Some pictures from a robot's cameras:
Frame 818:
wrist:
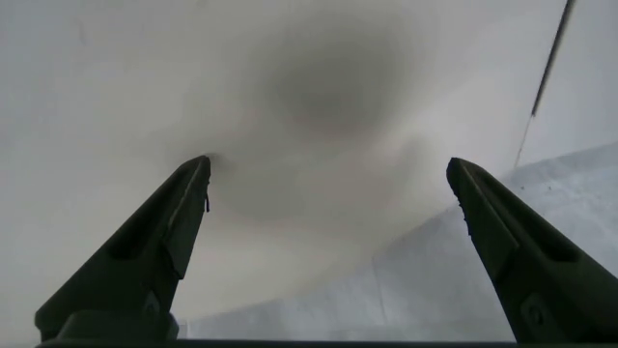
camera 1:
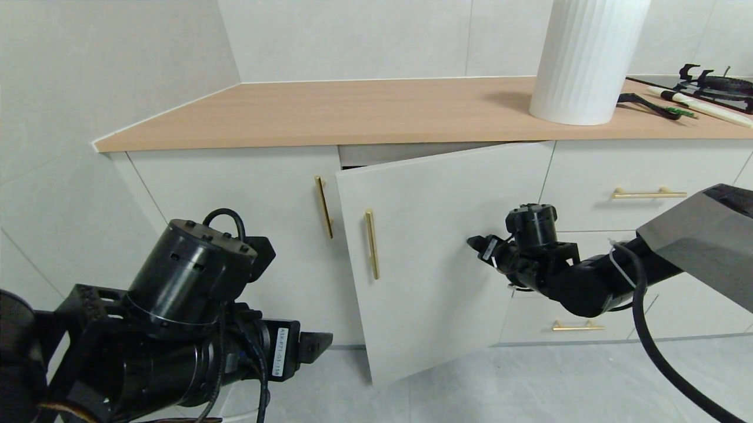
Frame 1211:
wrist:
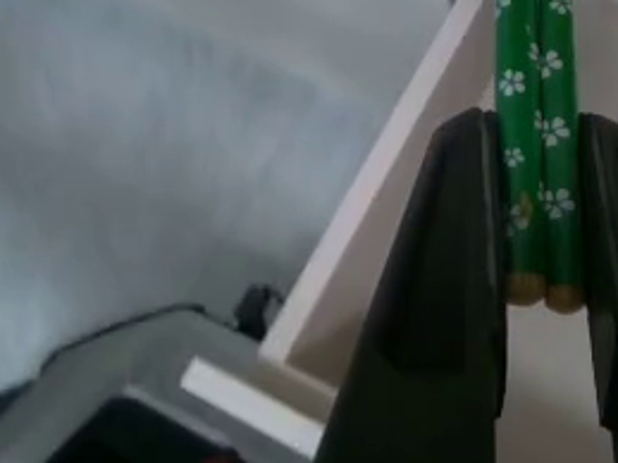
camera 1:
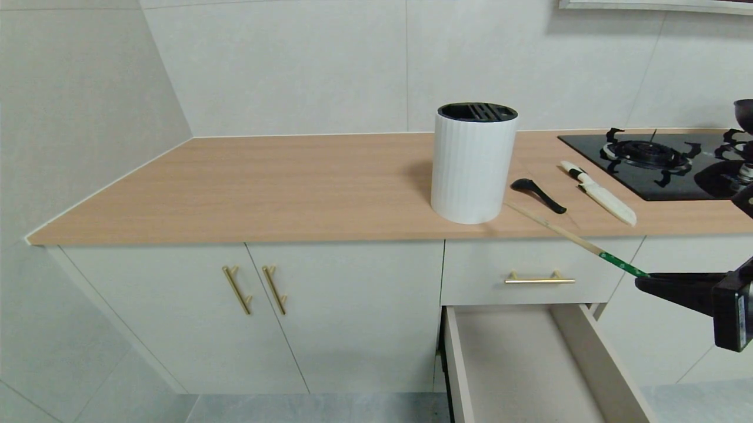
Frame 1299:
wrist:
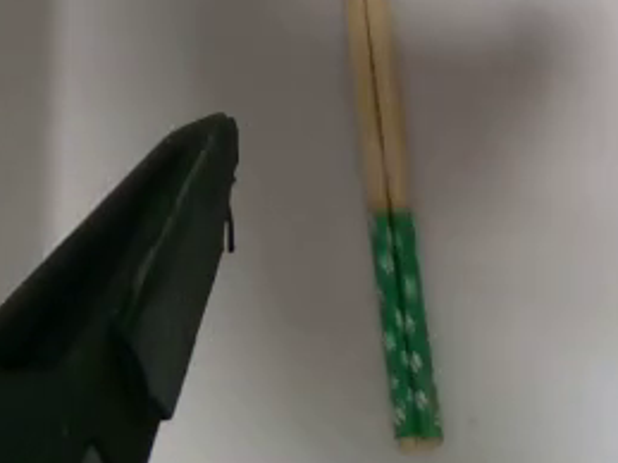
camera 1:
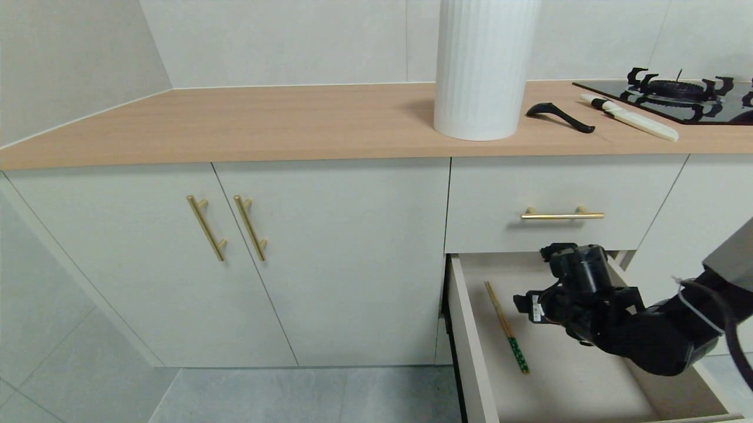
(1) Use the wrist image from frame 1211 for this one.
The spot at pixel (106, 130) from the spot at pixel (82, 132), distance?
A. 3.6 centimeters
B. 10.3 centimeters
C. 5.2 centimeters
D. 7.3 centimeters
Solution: A.
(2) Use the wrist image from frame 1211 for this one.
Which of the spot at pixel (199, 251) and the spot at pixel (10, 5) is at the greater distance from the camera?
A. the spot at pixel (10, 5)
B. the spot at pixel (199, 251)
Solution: A.
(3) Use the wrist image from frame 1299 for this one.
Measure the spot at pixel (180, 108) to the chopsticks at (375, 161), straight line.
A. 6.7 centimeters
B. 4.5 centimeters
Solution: A.
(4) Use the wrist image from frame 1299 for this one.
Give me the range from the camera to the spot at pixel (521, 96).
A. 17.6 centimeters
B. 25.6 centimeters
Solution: B.
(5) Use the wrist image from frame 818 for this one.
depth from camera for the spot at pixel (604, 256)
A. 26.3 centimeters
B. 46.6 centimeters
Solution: B.
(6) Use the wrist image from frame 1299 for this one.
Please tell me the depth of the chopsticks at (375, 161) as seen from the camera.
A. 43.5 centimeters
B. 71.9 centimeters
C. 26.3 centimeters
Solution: C.
